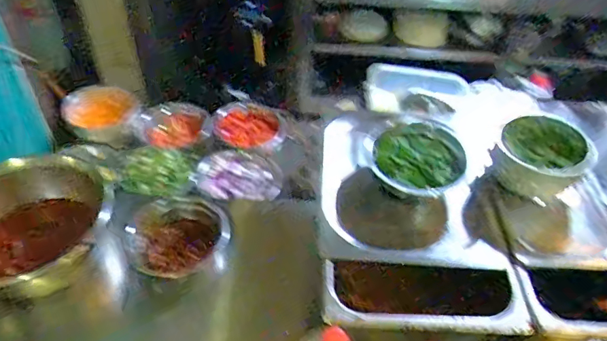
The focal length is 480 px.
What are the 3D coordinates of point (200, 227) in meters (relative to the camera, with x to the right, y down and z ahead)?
(-0.175, 0.096, 0.820)

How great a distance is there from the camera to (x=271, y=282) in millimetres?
740

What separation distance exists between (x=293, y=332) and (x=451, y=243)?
25.4 cm

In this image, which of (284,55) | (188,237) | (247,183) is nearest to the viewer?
(188,237)

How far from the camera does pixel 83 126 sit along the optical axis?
3.679 feet

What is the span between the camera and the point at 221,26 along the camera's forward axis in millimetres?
2016

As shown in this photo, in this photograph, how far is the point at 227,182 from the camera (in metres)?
1.031

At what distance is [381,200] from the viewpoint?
2.468 ft

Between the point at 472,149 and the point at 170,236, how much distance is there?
3.797ft

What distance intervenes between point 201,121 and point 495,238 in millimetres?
755

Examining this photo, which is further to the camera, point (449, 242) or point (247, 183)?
point (247, 183)

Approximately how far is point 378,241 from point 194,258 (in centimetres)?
30.3

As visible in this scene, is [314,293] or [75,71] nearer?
[314,293]

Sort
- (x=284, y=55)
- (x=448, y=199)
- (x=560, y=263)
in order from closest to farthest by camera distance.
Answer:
(x=560, y=263), (x=448, y=199), (x=284, y=55)

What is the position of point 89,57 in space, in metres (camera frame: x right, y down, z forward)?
(-0.821, -0.434, 1.830)

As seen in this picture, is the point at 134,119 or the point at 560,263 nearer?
the point at 560,263

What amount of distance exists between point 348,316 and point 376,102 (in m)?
0.750

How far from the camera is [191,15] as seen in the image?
196.9cm

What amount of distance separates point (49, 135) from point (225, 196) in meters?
0.433

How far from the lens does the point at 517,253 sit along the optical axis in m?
0.706

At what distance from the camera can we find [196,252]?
808 mm

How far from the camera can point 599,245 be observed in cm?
74.2

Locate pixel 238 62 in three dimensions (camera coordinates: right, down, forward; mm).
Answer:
(-284, -476, 2107)
